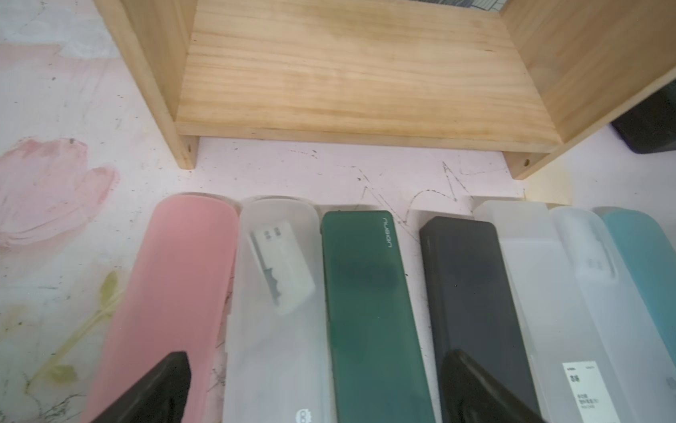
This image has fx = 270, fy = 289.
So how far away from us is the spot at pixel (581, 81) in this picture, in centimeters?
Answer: 28.0 centimeters
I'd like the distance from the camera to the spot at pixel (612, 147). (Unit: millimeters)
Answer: 420 millimeters
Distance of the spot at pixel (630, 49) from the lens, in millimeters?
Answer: 245 millimeters
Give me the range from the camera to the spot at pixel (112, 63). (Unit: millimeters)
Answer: 294 millimeters
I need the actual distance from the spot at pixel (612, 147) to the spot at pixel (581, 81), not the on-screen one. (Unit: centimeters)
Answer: 21.3 centimeters
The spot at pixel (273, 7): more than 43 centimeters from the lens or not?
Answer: no
